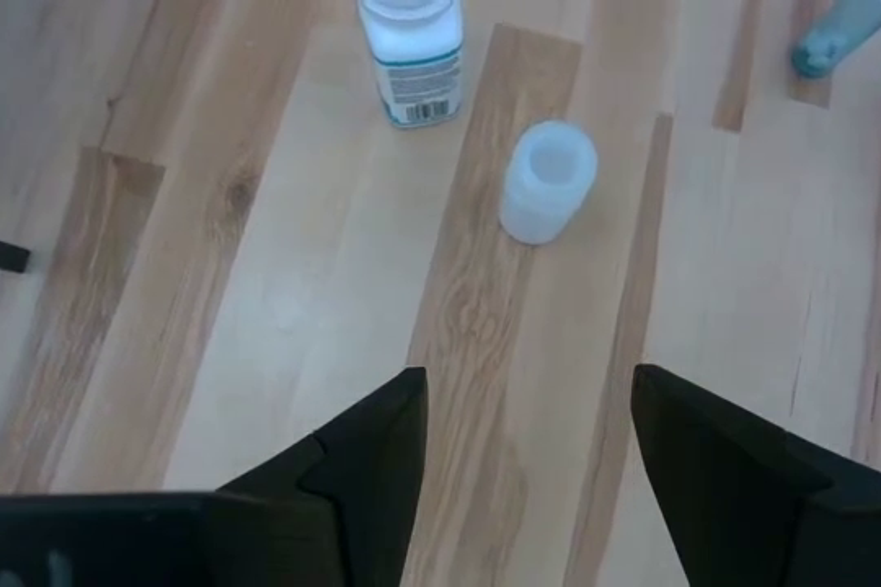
gripper approach offset of the printed label (cm):
14
end effector aim correction toward the printed label (cm):
left by 4, then up by 6
three-part fingertip move to the bottle at (413, 26) (cm):
left by 3, then up by 8, then forward by 11
